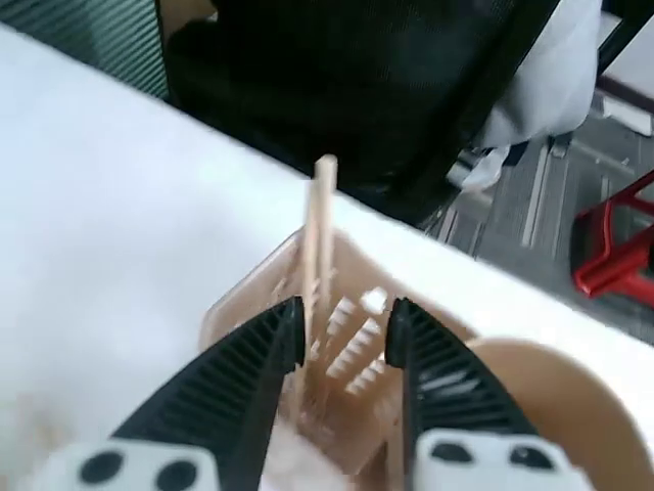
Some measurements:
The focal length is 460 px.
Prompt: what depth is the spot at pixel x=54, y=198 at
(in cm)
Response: 34.4

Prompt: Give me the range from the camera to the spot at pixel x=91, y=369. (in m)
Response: 0.292

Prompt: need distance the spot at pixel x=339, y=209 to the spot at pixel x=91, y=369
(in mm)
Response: 218

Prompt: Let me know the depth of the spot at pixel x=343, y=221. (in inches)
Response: 15.3

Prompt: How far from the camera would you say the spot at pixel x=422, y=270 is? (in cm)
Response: 37.9

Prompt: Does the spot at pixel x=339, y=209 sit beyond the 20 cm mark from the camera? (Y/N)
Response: Y

